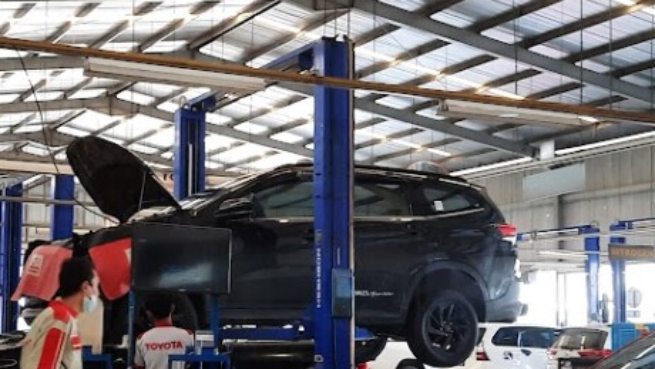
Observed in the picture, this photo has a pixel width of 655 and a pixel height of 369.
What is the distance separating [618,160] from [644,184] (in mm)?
981

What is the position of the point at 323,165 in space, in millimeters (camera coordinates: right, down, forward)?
(-26, -129, 7775)

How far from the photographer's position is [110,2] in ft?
47.2

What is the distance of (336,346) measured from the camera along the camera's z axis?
305 inches

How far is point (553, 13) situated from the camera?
16.1 metres

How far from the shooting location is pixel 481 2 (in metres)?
16.1

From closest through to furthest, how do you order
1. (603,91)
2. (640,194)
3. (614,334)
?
(614,334) < (603,91) < (640,194)

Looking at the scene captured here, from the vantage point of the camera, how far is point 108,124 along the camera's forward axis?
2471 centimetres

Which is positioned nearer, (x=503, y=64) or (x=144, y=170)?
(x=144, y=170)

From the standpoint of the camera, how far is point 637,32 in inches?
648

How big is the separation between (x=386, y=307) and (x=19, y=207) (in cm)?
911

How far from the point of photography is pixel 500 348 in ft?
59.8

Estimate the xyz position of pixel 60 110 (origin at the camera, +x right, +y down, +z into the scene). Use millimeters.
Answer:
(-5279, -1467, 21834)

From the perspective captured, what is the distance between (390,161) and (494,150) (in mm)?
2524

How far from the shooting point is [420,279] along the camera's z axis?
9.43m

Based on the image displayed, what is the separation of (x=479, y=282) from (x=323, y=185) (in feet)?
8.10

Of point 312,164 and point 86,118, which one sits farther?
point 86,118

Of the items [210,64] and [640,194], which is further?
[640,194]

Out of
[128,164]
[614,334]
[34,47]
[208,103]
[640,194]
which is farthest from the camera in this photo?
[640,194]

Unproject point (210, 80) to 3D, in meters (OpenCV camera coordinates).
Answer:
(-0.92, -0.81, 8.70)

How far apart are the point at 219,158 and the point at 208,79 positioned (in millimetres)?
18038

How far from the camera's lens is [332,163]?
7.78m

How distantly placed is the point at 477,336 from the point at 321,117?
2792 millimetres
